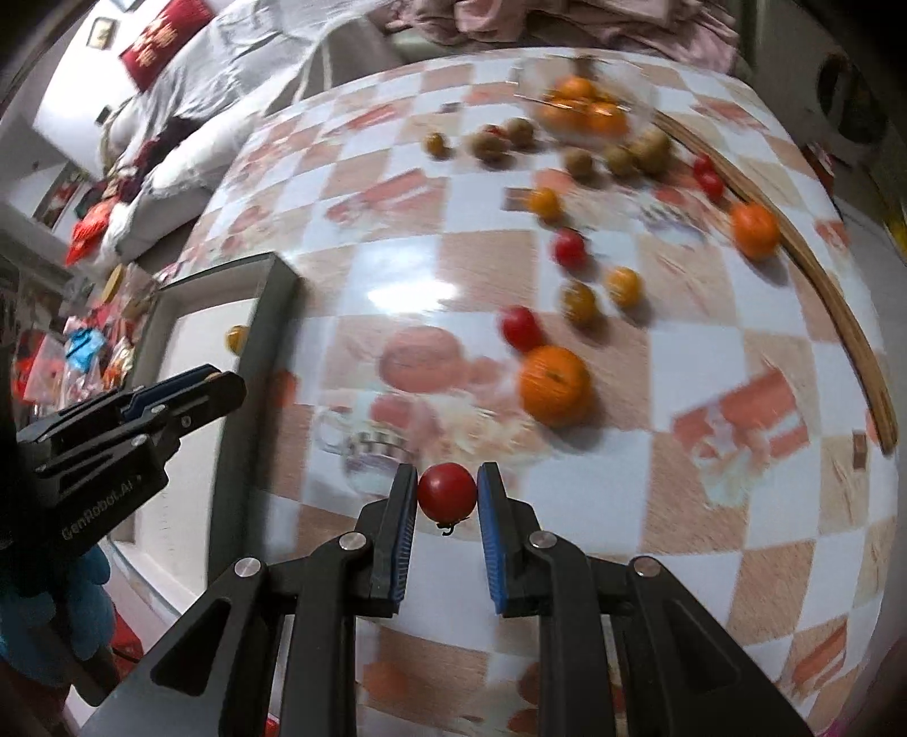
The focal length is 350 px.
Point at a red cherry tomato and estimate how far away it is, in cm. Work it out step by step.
Position in the image: (448, 495)
Endpoints: (425, 471), (468, 515)
Span in pixels = √((468 − 425)² + (515 − 471)²) = 62 px
Physical span ≈ 2.1 cm
Depth = focal length × physical span ÷ span in pixels = 350 × 2.1 ÷ 62 = 11.9 cm
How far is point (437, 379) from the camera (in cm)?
19.5
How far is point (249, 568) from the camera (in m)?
0.060
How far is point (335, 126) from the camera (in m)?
0.330
